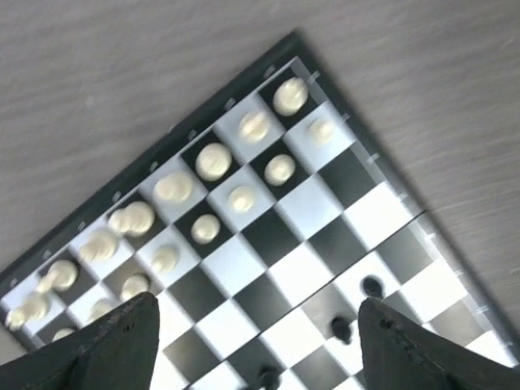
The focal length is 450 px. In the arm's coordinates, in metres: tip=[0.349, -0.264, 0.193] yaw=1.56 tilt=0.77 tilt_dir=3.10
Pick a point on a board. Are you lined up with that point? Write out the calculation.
Board: at (282, 279)
Going straight down, the gripper lands at: (255, 253)
Error right in the image: about 0.018 m
Error up in the image: about -0.017 m
Image right, in the arm's axes = (cos(yaw), sin(yaw)) = (cos(1.56), sin(1.56)) = (0.011, 1.000)
Image up, in the arm's axes = (-sin(yaw), cos(yaw)) = (-1.000, 0.011)
Move = error right * image right + error up * image up = 0.018 * (0.011, 1.000) + (-0.017) * (-1.000, 0.011) = (0.017, 0.018) m
New position = tip + move = (0.349, -0.264) + (0.017, 0.018) = (0.366, -0.246) m
Distance to move = sqrt(0.017^2 + 0.018^2) = 0.025 m
Lined up (within 0.02 m)? 0.025 >= 0.02, so no
